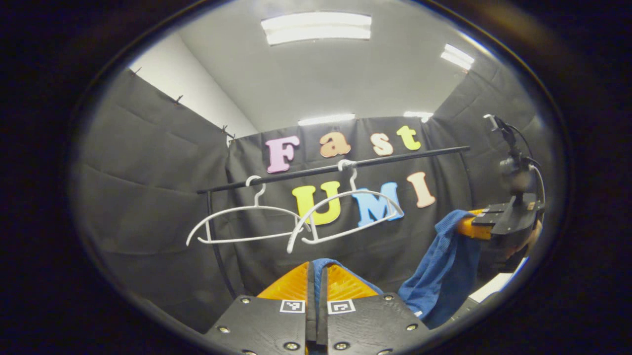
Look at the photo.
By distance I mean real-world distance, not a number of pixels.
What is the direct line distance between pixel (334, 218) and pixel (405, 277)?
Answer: The 3D distance between pixel (334, 218) and pixel (405, 277) comes to 787 millimeters.
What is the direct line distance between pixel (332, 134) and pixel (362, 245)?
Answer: The 3D distance between pixel (332, 134) and pixel (362, 245) comes to 983 millimeters.
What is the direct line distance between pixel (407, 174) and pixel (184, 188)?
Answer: The 3D distance between pixel (407, 174) and pixel (184, 188) comes to 1534 millimeters.
